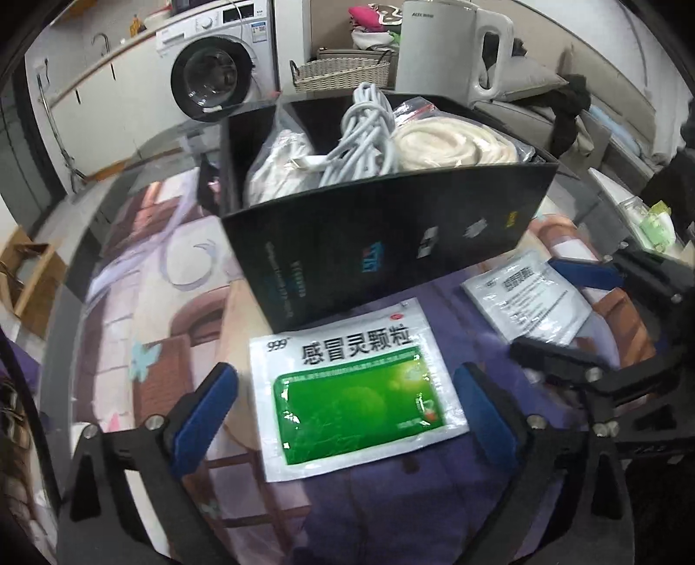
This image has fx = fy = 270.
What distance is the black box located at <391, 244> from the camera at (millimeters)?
108 mm

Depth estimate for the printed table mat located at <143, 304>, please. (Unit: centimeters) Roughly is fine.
14 cm

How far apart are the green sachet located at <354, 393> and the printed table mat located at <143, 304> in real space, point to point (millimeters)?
143 mm

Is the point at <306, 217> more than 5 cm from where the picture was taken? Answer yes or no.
Yes

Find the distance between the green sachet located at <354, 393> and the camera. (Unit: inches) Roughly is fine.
4 in

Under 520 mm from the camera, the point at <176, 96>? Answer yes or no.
No

